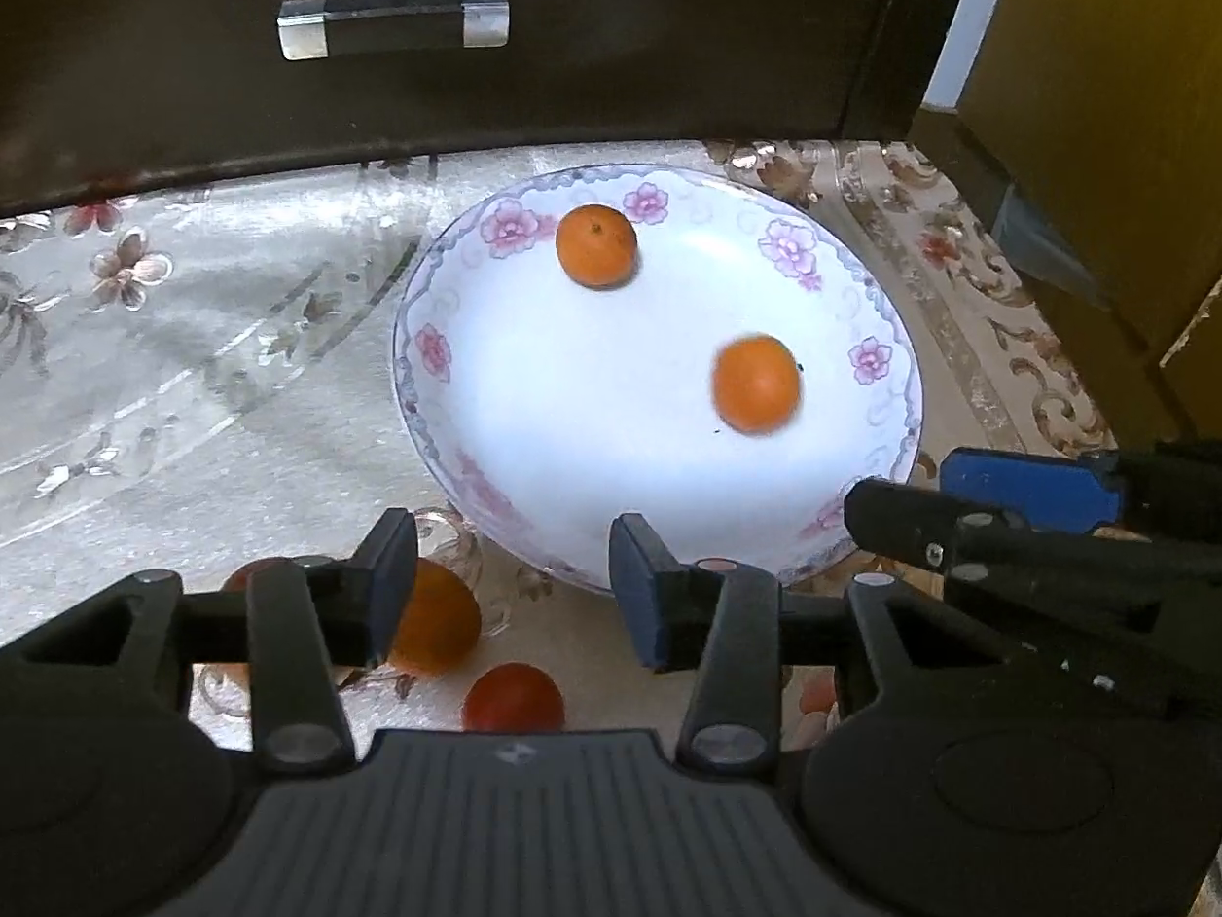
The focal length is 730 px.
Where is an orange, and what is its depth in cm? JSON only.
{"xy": [596, 243], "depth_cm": 26.8}
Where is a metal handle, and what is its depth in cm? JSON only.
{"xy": [402, 19], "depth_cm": 25.4}
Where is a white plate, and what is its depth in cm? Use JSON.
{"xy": [558, 406], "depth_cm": 24.9}
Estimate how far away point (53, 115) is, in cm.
26.5
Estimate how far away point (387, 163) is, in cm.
31.6
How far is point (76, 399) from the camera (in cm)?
24.5
